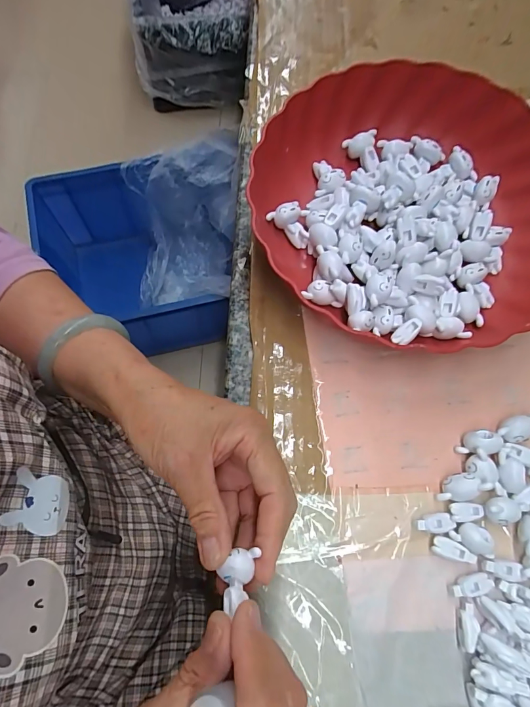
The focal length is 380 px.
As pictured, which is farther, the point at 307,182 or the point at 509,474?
the point at 307,182

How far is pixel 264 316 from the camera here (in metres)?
0.312

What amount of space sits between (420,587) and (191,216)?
3.611 ft

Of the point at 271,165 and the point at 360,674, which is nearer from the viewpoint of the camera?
the point at 360,674

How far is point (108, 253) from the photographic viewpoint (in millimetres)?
1250

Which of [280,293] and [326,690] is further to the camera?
[280,293]

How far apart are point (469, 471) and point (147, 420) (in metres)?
0.223

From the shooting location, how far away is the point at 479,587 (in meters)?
0.237

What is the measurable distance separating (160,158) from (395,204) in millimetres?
866

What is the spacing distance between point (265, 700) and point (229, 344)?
9.11 inches

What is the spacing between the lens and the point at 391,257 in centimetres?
31.0

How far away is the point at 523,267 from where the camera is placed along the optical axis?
334mm

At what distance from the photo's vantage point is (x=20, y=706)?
146 millimetres

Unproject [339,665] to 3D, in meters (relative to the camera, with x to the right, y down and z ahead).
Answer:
(0.048, 0.201, 0.218)

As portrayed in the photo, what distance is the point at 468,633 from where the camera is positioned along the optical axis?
22.5cm

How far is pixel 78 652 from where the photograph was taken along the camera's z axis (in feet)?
0.830

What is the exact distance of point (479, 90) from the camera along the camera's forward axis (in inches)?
14.29

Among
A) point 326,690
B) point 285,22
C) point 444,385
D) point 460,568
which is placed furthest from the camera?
point 285,22

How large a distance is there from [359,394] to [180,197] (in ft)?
3.133

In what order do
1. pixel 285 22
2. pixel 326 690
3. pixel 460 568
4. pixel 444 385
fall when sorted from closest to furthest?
pixel 326 690 → pixel 460 568 → pixel 444 385 → pixel 285 22

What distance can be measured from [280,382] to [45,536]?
0.603ft

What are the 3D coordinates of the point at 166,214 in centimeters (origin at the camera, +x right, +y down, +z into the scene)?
(-28.4, -37.5, 113.5)

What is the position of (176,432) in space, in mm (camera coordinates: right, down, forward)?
(-48, 43, 195)
